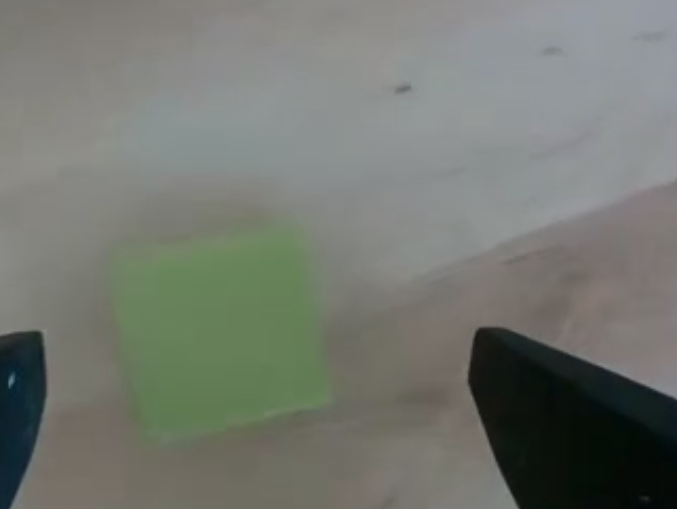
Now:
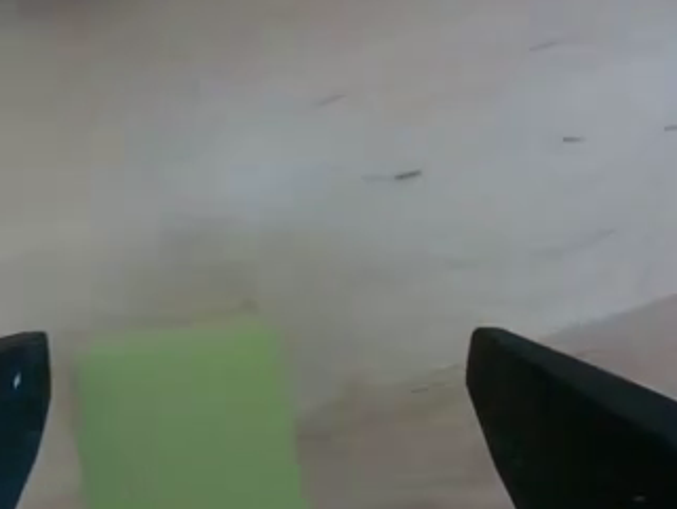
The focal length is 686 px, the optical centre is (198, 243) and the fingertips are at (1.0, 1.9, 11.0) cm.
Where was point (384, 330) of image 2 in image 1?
[392, 232]
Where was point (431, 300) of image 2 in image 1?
[432, 203]
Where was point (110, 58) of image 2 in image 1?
out of view
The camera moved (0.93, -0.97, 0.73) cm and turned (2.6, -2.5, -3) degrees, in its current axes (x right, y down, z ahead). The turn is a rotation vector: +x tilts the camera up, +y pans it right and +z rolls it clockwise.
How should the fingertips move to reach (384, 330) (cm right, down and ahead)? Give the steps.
Same point in image 1: (392, 232)
Lens distortion: small
With the camera's turn undone = (392, 232) rotated by (-2.6, 2.5, 3) degrees = (424, 274)
Shift in y = 274 - 330 = -56 px
Pixels from centre = 274 - 243 = 31 px
Depth = (focal length * move down - pixels from centre * move ahead) / shift = (686 * (-0.97) - 31 * 0.73) / (-56) = (-665.42 - 22.63) / (-56) = -688.05 / (-56) = 12.3 cm
Right of the camera = (x - centre x) * depth / focal length = (384 - 198) * 12.3 / 686 = 3.3 cm
Down from the camera = (y - centre y) * depth / focal length = (330 - 243) * 12.3 / 686 = 1.6 cm
From the fingertips = (right, down, depth) - fingertips = (3.3, 1.6, 12.3) - (1.0, 1.9, 11.0) = (2.3, -0.3, 1.3) cm
If I closed now, would that point be between the fingertips? maybe
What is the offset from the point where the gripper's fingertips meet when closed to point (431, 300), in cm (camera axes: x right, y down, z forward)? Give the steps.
Same point in image 1: (432, 203)
Lens distortion: small
With the camera's turn undone = (432, 203) rotated by (-2.6, 2.5, 3) degrees = (467, 247)
Shift in y = 247 - 300 = -53 px
Pixels from centre = 247 - 243 = 4 px
Depth = (focal length * move down - pixels from centre * move ahead) / shift = (686 * (-0.97) - 4 * 0.73) / (-53) = (-665.42 - 2.92) / (-53) = -668.34 / (-53) = 12.6 cm
Right of the camera = (x - centre x) * depth / focal length = (431 - 198) * 12.6 / 686 = 4.3 cm
Down from the camera = (y - centre y) * depth / focal length = (300 - 243) * 12.6 / 686 = 1.0 cm
From the fingertips = (right, down, depth) - fingertips = (4.3, 1.0, 12.6) - (1.0, 1.9, 11.0) = (3.3, -0.9, 1.6) cm
If I closed now, would that point be between the fingertips? no
